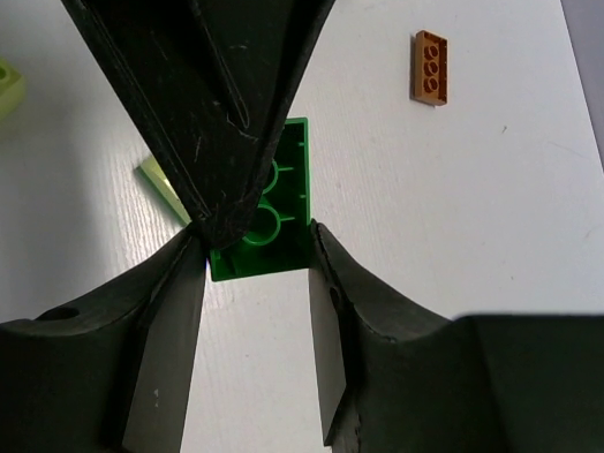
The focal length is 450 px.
If the arms must not cross, with one working from the image's left and the other from its right, which object goes to the left arm, the dark green lego at pixel (274, 246) or the orange lego at pixel (431, 48)?
the dark green lego
If a tracker's offset is estimated x minus true x (rightward positive), and it put the estimate on the dark green lego at pixel (274, 246) when the truth was the orange lego at pixel (431, 48), is the offset positive or negative?
negative
If a torch held at the camera lights two identical objects, which ends up lit more weakly, the dark green lego at pixel (274, 246) or the orange lego at pixel (431, 48)?
the orange lego
If an ultrasonic sensor beside the lens pinged both, which echo would return first: the orange lego at pixel (431, 48) or the dark green lego at pixel (274, 246)?
the dark green lego
Taking the top-left corner as the origin, which would have the maximum y pixel coordinate, the dark green lego at pixel (274, 246) or the orange lego at pixel (431, 48)?
the dark green lego
